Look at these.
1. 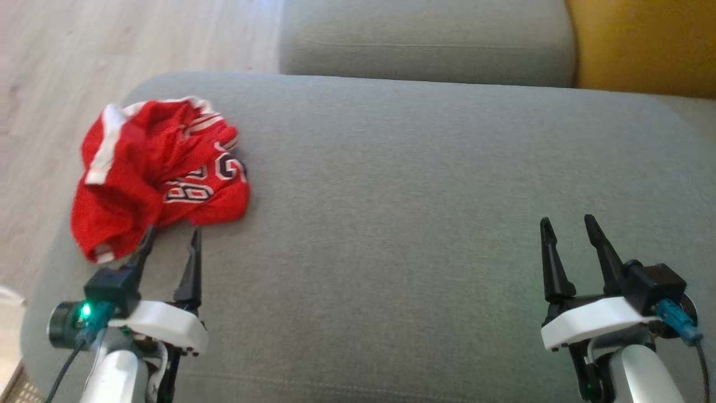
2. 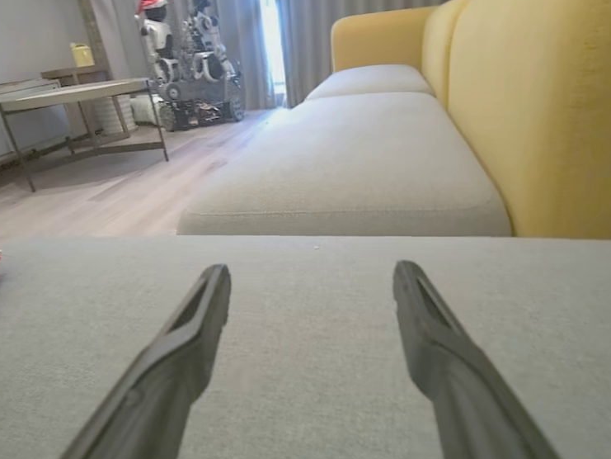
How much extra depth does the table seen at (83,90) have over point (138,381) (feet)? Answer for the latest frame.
about 6.6 ft

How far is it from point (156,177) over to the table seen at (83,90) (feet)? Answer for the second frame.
about 1.8 ft

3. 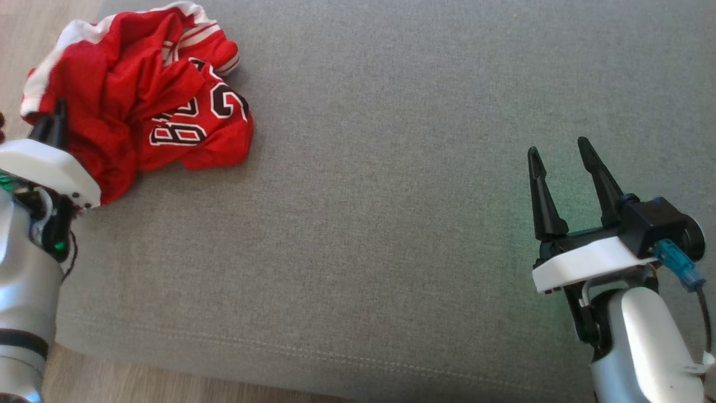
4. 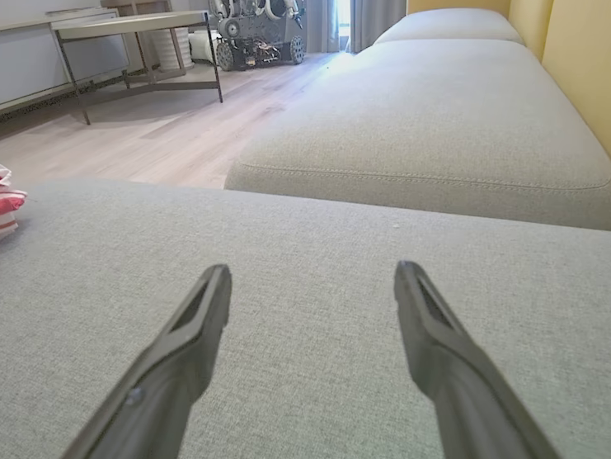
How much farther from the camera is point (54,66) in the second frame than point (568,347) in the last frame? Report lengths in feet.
9.2 ft

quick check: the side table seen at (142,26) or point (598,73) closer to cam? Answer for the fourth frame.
point (598,73)

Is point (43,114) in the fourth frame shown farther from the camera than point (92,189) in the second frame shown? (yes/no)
yes

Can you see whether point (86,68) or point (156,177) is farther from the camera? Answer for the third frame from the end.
point (86,68)

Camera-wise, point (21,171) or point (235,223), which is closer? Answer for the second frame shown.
point (235,223)

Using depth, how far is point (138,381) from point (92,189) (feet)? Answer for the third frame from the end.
about 7.4 ft

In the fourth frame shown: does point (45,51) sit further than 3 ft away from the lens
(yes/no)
yes

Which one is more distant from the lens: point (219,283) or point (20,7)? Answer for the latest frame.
point (20,7)

